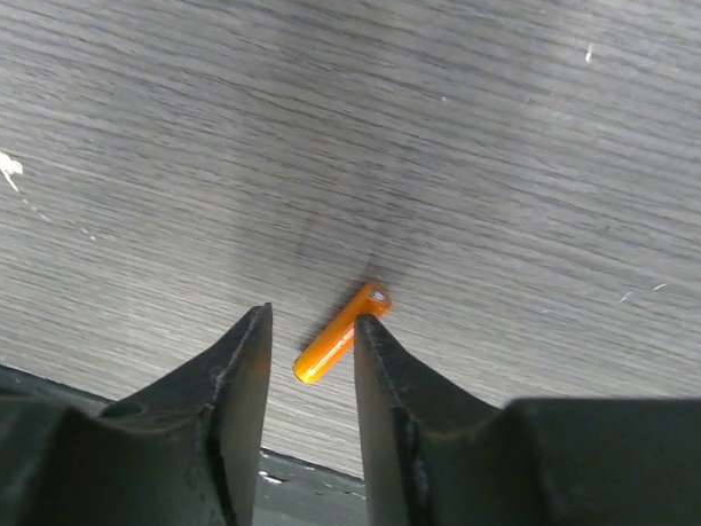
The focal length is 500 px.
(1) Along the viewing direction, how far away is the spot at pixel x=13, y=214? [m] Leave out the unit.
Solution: 0.159
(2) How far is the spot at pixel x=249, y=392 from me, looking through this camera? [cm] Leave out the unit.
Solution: 9.9
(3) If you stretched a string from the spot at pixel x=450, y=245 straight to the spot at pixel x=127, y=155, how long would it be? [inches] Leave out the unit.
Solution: 3.9
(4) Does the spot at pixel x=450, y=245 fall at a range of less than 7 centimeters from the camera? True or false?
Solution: False
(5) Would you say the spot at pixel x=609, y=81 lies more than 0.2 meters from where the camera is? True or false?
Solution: False
